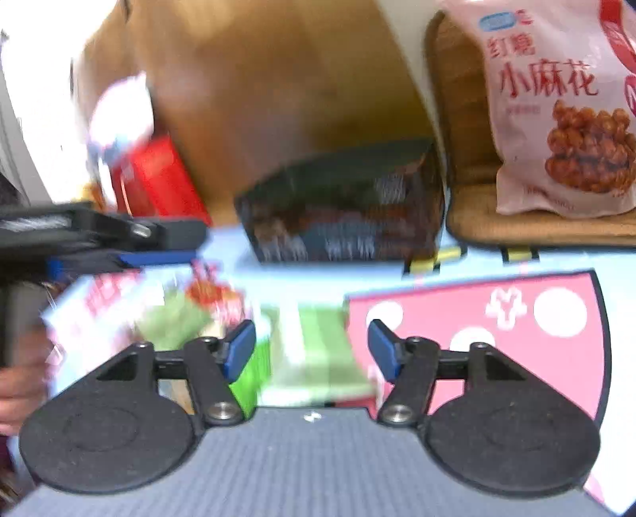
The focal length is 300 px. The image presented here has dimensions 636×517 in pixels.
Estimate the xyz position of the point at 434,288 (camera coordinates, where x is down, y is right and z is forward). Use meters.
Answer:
(0.025, 0.093, 0.209)

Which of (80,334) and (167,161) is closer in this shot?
(80,334)

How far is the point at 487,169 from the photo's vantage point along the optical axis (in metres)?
0.296

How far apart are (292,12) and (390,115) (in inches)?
6.81

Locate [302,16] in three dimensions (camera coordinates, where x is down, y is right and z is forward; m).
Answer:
(-0.271, -0.010, 0.254)

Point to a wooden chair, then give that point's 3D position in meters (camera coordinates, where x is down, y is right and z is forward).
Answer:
(516,226), at (-0.025, 0.180, 0.215)

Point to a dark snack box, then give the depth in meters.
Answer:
(349, 206), 0.250 meters

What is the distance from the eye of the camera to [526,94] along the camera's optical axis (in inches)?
6.74

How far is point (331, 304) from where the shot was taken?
238 millimetres

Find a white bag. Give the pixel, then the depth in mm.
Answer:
(123,115), 376 mm

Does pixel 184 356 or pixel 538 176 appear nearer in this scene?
pixel 184 356

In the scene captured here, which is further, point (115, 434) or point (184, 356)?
point (184, 356)

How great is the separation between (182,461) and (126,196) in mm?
531

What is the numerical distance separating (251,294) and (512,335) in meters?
0.238

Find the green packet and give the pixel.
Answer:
(313, 357)

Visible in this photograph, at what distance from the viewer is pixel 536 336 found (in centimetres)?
13.4

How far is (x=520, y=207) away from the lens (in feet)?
0.767

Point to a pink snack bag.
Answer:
(557, 111)

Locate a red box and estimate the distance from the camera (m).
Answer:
[159,178], 0.446 m

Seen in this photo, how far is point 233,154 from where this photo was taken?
444 millimetres

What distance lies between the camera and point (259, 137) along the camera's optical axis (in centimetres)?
40.4

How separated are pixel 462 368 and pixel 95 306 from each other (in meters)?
0.566

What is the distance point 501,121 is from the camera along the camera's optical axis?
212mm
